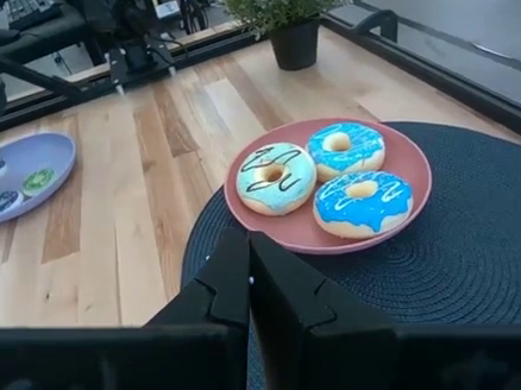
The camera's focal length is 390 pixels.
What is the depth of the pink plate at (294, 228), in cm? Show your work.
Real span: about 18.9 cm
Edge pixels: (224, 186), (431, 186)
Apparent span = 431 - 224 = 207 px
Distance = focal length * real span / apparent span = 390 * 18.9 / 207 = 35.6 cm
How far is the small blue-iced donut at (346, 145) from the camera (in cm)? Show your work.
Real span: about 7.2 cm
Edge pixels: (312, 157), (383, 140)
Apparent span = sqrt((383 - 312)^2 + (157 - 140)^2) = 73 px
Distance = focal length * real span / apparent span = 390 * 7.2 / 73 = 38.5 cm
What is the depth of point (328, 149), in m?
0.40
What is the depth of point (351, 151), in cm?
38.9
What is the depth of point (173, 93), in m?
0.68
